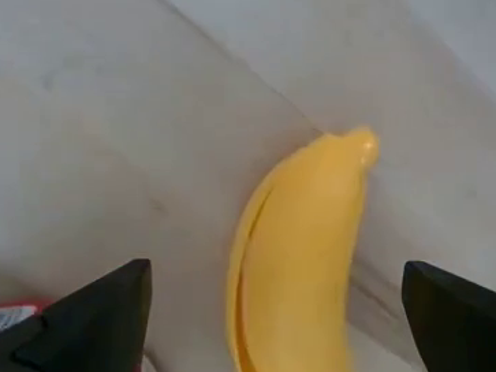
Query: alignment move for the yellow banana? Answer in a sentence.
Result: Move 0.007 meters to the right and 0.009 meters down to align with the yellow banana.
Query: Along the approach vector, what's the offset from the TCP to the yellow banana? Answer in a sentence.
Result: The yellow banana is 0.012 meters ahead.
